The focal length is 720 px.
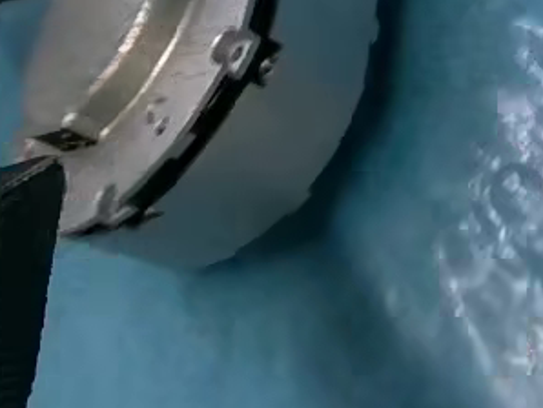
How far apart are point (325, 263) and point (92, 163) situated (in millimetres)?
45

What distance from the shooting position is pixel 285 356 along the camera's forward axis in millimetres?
131

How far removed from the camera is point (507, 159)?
0.371 ft

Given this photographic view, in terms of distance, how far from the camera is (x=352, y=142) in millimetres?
135

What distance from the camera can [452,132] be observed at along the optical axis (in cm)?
12.0

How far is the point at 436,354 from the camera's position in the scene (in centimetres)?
11.2

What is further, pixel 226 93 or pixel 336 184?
pixel 336 184

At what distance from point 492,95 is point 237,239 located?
0.169 feet

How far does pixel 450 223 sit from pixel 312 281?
0.029 m

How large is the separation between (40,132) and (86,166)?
13 millimetres

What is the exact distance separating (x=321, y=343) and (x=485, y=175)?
0.040 meters

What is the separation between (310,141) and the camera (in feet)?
0.408

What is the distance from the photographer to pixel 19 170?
8.8 cm

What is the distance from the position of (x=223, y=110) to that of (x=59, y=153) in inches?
1.68

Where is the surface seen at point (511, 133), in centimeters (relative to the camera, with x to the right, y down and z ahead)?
(3.7, -1.1, 11.4)

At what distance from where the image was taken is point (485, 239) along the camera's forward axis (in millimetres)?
112

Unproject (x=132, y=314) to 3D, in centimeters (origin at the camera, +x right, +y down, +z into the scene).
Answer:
(-3.2, 2.5, 16.6)

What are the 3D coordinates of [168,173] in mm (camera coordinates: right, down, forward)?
(-17, -5, 118)

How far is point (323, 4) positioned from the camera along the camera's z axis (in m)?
0.119
